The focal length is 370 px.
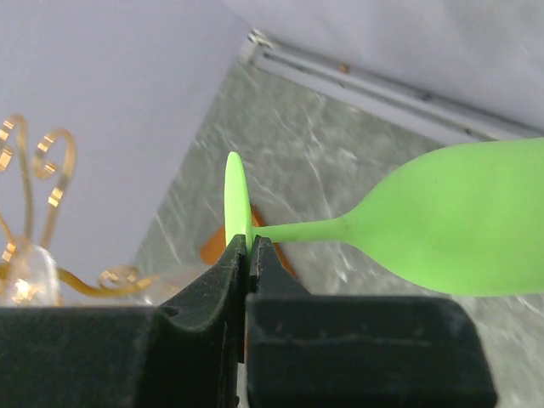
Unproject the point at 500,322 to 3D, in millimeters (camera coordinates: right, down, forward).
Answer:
(224, 116, 361)

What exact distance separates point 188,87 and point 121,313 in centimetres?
64.8

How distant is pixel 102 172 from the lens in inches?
23.77

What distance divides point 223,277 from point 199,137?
0.611 meters

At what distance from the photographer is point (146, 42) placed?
0.550 metres

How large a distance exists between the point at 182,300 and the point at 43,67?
20.64 inches

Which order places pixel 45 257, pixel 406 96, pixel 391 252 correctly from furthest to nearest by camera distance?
1. pixel 406 96
2. pixel 45 257
3. pixel 391 252

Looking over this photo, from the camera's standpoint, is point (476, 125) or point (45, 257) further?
point (476, 125)

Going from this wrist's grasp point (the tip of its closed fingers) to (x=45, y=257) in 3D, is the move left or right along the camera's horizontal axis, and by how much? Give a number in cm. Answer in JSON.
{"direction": "left", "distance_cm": 11.9}

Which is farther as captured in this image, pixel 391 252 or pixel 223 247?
pixel 223 247

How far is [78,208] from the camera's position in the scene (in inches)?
23.88

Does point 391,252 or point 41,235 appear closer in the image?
point 391,252

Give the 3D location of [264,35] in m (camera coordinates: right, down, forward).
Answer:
(-0.013, -0.300, 0.653)

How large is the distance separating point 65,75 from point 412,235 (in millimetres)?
519

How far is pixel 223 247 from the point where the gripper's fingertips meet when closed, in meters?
0.424

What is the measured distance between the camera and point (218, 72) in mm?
655

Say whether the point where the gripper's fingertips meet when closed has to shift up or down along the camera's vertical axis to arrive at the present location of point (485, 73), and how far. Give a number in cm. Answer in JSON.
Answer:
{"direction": "up", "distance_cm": 13.9}

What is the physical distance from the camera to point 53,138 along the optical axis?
0.529m

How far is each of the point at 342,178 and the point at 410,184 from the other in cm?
32.7

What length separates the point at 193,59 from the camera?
2.008 feet

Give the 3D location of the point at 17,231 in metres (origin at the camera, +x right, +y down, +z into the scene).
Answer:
(-0.392, 0.043, 0.559)

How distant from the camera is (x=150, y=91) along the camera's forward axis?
0.591 metres

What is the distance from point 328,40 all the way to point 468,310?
0.373 metres

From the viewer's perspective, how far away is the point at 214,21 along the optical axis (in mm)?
604

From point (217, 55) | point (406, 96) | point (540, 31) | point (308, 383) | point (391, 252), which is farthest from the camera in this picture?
point (217, 55)

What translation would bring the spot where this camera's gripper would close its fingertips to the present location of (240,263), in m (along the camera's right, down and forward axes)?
(-0.003, 0.000, -0.036)

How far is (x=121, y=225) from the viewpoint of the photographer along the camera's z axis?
2.227 ft
